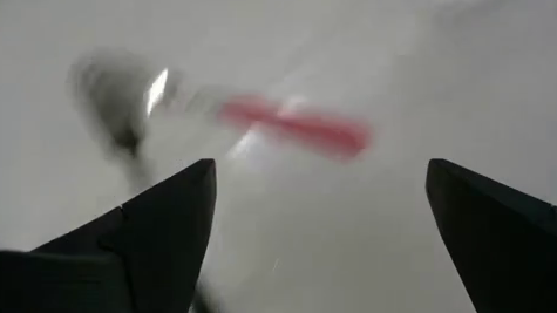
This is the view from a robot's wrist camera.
[request] What's the distance between the gripper's fingertips and the red-handled fork at (248, 118)?
A. 323 mm B. 615 mm C. 169 mm
[reply] C
